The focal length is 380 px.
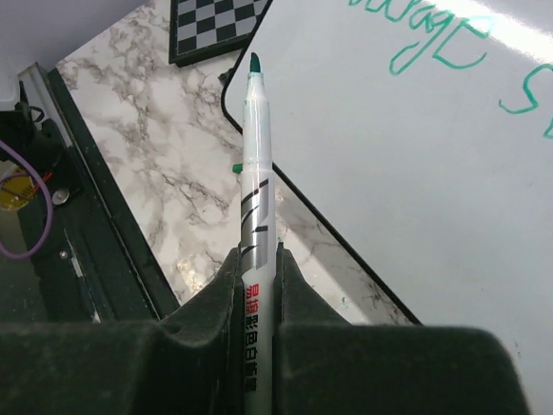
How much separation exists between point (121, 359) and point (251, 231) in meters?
0.074

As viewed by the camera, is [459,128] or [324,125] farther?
[324,125]

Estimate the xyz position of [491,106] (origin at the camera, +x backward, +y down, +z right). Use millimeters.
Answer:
(-241, -66, 141)

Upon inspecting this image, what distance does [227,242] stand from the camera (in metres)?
0.473

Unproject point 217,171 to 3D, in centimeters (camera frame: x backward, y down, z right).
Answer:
(-52.6, -5.0, -8.3)

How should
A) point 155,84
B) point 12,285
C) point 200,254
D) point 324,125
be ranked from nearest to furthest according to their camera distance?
1. point 324,125
2. point 200,254
3. point 12,285
4. point 155,84

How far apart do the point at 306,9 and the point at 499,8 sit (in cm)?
15.4

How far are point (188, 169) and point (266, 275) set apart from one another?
0.457 meters

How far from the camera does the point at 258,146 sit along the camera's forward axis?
107mm

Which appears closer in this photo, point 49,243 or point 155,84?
point 49,243

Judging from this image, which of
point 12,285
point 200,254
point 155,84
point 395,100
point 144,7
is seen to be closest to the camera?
point 395,100

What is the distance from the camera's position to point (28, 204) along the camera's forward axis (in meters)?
0.593

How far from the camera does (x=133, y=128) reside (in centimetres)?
61.0

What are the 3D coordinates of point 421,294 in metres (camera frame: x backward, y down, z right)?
(-0.268, 0.063, 0.105)

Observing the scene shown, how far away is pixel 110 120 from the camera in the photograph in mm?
634

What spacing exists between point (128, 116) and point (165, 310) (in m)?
0.344

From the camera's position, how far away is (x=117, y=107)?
0.645m

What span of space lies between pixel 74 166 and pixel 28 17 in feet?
1.124

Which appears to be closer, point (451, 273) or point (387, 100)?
point (451, 273)

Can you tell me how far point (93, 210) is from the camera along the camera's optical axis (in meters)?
0.555

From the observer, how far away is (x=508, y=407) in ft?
0.097

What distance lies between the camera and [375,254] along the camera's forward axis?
0.295m

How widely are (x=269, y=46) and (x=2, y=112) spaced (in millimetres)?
386
